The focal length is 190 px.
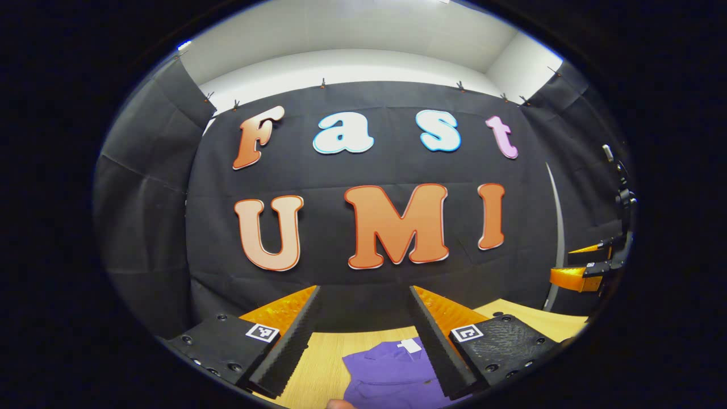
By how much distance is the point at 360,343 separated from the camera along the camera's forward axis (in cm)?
55.6

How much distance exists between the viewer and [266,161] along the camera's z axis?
0.625 m

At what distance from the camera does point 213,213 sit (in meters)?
0.591

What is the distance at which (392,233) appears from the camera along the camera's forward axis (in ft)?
1.959

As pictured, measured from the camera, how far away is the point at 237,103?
0.661m

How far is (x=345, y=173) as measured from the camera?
0.627m

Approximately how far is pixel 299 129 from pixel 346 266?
0.629 metres

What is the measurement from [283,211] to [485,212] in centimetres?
75.4

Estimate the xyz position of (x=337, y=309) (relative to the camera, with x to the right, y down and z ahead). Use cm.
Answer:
(-10.1, 44.4, 60.1)

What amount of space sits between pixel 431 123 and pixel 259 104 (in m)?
0.831

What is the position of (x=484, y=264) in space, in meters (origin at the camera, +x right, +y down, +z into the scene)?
(0.494, 0.259, 0.590)

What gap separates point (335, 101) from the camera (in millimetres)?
670

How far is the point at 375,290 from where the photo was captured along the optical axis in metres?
0.610

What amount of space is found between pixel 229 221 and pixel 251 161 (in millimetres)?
295

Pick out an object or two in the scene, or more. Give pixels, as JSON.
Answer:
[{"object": "single small white tag", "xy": [410, 345]}, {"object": "light wooden table", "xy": [324, 363]}]
